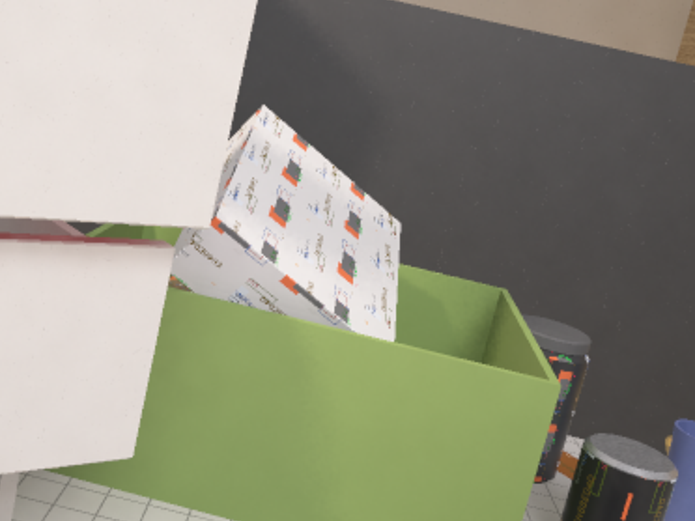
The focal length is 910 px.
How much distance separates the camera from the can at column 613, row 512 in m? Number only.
0.742
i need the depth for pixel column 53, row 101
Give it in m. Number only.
0.352
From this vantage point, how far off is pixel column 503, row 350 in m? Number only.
0.888
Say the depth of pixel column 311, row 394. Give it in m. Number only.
0.697
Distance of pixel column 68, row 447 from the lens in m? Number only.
0.439
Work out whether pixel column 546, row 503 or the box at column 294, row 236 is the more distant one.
pixel column 546, row 503
